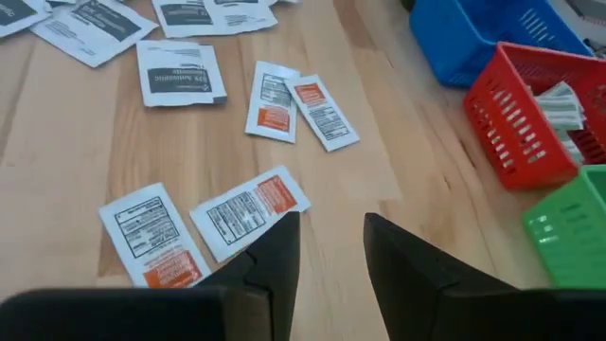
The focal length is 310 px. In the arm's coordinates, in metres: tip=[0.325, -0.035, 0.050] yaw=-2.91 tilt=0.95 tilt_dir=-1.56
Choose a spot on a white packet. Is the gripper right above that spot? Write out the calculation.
White packet: at (237, 216)
Going straight down, the gripper lands at: (286, 268)
Error right in the image ~ -0.029 m
Error up in the image ~ 0.025 m
Image right, in the arm's axes = (cos(yaw), sin(yaw)) = (cos(-2.91), sin(-2.91)) = (-0.973, -0.230)
Image up, in the arm's axes = (-sin(yaw), cos(yaw)) = (0.230, -0.973)
Move = error right * image right + error up * image up = -0.029 * (-0.973, -0.230) + 0.025 * (0.230, -0.973) = (0.034, -0.018) m
New position = tip + move = (0.325, -0.035) + (0.034, -0.018) = (0.359, -0.053) m
Length of the move = sqrt(0.034**2 + (-0.018)**2) = 0.038 m
Lined up (within 0.02 m)? 0.038 >= 0.02, so no
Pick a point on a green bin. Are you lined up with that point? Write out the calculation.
Green bin: at (564, 222)
Going straight down, the gripper lands at: (286, 268)
Error right in the image ~ 0.174 m
Error up in the image ~ 0.035 m
Image right, in the arm's axes = (cos(yaw), sin(yaw)) = (cos(-2.91), sin(-2.91)) = (-0.973, -0.230)
Image up, in the arm's axes = (-sin(yaw), cos(yaw)) = (0.230, -0.973)
Move = error right * image right + error up * image up = 0.174 * (-0.973, -0.230) + 0.035 * (0.230, -0.973) = (-0.161, -0.074) m
New position = tip + move = (0.325, -0.035) + (-0.161, -0.074) = (0.164, -0.109) m
Length of the move = sqrt((-0.161)**2 + (-0.074)**2) = 0.177 m
Lined up (within 0.02 m)? 0.177 >= 0.02, so no
